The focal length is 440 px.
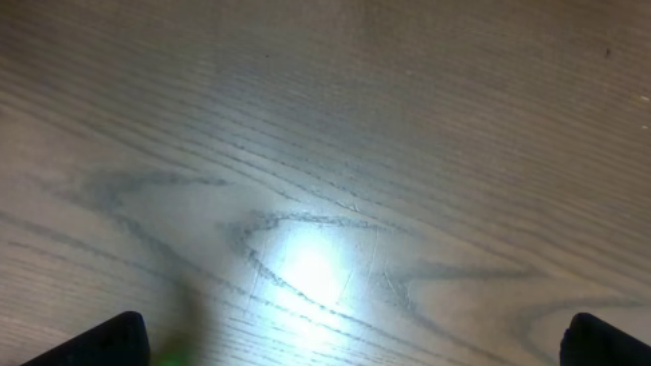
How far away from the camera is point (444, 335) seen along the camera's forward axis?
308 mm

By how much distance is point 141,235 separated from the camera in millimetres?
293

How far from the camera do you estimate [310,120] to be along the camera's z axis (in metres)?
0.263

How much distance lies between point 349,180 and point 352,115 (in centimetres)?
4.1

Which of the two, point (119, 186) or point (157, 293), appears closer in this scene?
point (119, 186)

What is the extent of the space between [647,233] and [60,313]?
408 millimetres

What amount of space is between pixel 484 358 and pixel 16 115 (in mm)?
350

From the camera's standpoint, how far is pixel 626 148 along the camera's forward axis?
0.851 feet

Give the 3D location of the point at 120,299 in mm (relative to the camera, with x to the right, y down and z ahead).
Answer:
(-141, 81, 309)

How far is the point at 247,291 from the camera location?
0.302 metres

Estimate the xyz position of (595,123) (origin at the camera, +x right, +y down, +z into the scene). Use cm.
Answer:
(16.6, -3.7, 25.5)

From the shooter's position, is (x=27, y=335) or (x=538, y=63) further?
(x=27, y=335)

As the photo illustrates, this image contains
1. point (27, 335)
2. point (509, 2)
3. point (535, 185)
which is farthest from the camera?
point (27, 335)

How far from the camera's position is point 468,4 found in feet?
0.782

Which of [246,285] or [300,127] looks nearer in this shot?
[300,127]

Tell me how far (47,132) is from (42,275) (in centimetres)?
10.2

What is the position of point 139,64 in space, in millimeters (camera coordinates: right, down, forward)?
(-107, -69, 258)

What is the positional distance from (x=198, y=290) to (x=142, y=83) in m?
0.141

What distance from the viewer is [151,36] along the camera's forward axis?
0.253 meters

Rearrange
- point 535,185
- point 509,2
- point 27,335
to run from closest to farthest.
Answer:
point 509,2
point 535,185
point 27,335

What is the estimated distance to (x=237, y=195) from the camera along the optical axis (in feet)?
0.921

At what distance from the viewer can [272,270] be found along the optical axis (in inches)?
11.67

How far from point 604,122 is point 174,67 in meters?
0.261
